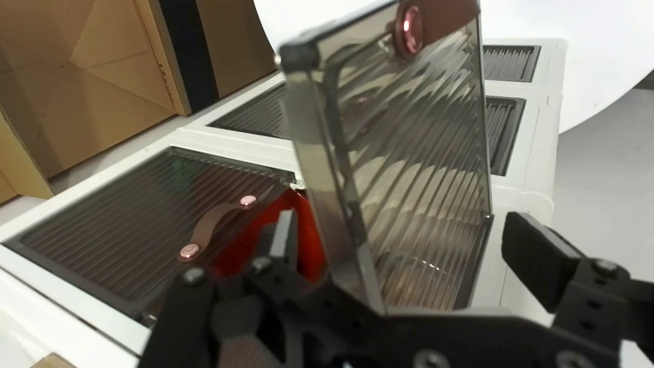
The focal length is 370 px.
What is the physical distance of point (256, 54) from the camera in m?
1.64

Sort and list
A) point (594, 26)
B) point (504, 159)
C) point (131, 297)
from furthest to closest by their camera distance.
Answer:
point (594, 26) → point (504, 159) → point (131, 297)

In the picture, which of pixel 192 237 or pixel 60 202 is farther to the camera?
pixel 60 202

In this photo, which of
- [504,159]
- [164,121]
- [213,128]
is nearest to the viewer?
[504,159]

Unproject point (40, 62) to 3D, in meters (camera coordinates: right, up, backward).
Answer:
(-0.718, 0.306, -0.940)

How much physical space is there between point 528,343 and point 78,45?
124.5 cm

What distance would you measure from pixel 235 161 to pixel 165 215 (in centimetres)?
10.1

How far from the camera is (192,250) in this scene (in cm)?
29.9

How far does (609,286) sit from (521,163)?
10.70 inches

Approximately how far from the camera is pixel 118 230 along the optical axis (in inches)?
13.42

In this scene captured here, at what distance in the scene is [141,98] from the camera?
1.18 meters

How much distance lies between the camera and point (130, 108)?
3.766 feet

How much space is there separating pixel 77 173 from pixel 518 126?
42.78 inches

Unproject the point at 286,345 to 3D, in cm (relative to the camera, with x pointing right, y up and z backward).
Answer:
(-1.1, -4.4, -10.2)

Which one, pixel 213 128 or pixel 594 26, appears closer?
pixel 213 128

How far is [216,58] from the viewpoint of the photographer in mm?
1438

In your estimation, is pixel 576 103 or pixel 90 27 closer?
pixel 576 103

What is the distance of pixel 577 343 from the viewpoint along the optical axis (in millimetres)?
77

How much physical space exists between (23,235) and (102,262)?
0.362 feet

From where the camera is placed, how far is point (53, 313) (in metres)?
0.26

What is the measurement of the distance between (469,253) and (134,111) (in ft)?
3.83

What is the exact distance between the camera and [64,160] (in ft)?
3.30

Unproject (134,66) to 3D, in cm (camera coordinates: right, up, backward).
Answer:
(-59.2, 36.3, -115.7)
